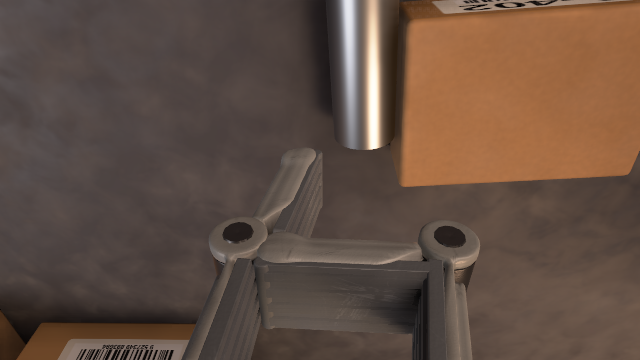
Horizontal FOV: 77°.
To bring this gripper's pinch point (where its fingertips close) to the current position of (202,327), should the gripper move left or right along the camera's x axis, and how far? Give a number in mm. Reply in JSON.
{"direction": "left", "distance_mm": 23}

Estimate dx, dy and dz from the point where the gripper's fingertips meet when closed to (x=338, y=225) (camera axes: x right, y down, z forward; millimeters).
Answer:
(21, 42, 288)

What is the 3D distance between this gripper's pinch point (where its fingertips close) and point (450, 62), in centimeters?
17.4

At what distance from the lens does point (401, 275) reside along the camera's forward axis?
0.306ft

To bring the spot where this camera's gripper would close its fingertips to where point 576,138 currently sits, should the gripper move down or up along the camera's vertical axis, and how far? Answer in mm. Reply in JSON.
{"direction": "up", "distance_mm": 36}

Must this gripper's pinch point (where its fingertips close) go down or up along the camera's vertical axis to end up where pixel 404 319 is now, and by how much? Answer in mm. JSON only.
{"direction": "down", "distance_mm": 30}

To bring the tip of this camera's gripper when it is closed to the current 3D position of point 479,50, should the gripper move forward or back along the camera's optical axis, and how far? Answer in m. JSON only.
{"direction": "forward", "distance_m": 0.122}

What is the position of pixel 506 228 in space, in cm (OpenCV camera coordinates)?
(19.7, 5.1, 42.4)

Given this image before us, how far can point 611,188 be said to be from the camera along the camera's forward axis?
0.392 m

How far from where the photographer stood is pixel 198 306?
505 mm

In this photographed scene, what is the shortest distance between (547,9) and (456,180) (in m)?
0.130

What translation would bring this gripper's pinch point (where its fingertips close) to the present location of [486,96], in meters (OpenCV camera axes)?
(0.116, -0.063, 0.139)

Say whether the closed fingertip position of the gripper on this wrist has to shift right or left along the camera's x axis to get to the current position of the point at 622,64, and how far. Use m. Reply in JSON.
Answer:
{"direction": "right", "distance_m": 0.199}

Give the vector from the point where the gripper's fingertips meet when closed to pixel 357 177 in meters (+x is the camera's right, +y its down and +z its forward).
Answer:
(0.037, -0.008, 0.252)

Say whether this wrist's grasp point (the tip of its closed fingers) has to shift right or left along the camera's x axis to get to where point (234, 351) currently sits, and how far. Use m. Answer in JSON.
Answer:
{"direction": "left", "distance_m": 0.017}

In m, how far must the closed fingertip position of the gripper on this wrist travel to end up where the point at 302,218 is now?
0.018

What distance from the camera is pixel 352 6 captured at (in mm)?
254

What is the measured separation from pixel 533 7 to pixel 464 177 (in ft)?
0.411

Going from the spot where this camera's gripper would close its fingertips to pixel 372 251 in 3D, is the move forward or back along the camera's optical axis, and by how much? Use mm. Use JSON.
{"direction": "back", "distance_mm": 40}

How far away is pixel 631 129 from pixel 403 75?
0.564 ft
